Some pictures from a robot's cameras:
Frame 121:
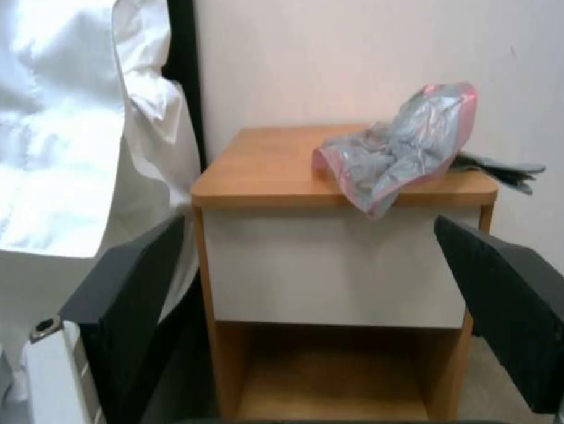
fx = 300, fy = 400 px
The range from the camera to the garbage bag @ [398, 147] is 37.6 cm.
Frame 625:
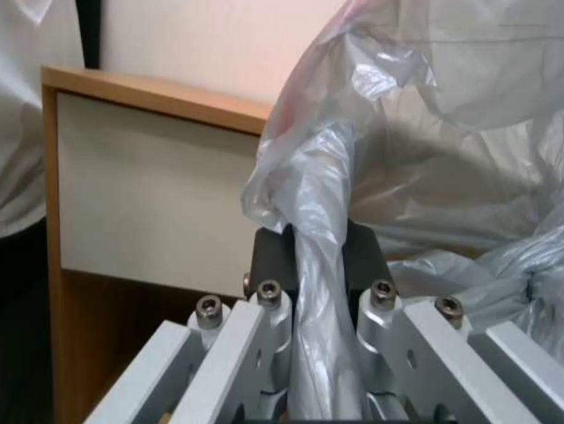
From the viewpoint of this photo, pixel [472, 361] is 6.9 cm away.
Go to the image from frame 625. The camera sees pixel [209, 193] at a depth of 31.3 cm.
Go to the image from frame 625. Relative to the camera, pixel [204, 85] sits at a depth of 61.2 cm.
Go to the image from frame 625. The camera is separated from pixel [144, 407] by 6.6 cm.
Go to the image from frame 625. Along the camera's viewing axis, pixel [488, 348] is 7.9 cm out.
